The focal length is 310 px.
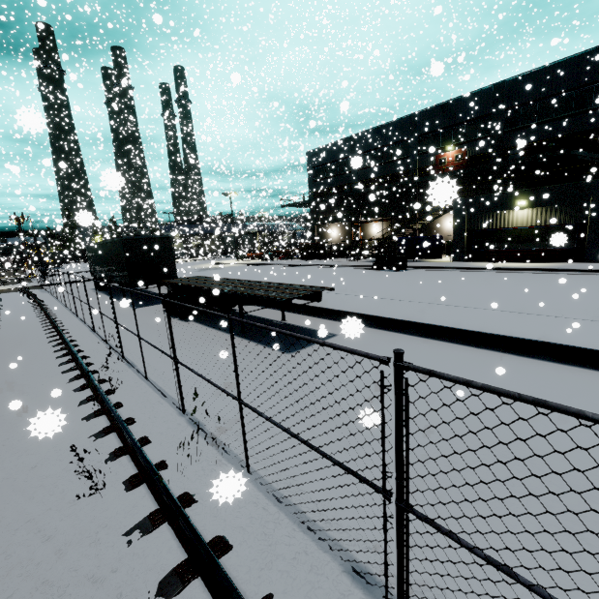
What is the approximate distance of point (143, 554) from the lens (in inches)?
114

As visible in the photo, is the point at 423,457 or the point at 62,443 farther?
the point at 62,443

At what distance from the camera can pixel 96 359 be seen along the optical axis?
831cm

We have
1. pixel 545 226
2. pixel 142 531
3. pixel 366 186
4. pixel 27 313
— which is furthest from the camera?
pixel 366 186

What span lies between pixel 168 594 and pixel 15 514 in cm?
230

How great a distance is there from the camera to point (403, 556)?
2208mm

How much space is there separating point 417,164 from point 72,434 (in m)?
37.1

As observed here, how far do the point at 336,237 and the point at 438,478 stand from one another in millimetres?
41892

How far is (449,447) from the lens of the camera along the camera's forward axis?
4.53m

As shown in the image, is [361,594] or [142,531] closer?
[361,594]

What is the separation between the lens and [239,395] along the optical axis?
3.67m

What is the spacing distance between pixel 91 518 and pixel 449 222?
35.7m

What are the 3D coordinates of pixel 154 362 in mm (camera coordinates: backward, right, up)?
(-8177, -3820, -1659)

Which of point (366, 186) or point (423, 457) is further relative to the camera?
point (366, 186)

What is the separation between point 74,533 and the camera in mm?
3197

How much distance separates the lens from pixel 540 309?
35.5 ft

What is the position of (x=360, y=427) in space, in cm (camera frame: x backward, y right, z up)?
(-530, 105, -219)

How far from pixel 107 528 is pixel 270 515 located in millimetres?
1698

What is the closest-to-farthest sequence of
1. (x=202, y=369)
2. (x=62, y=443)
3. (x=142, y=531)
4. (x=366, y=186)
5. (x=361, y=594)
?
(x=361, y=594) < (x=142, y=531) < (x=62, y=443) < (x=202, y=369) < (x=366, y=186)

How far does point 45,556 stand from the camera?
296 centimetres

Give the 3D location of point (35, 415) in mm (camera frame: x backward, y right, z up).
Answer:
(-5661, -4811, -2117)

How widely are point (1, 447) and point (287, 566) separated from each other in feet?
16.2

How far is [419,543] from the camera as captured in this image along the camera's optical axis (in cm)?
291
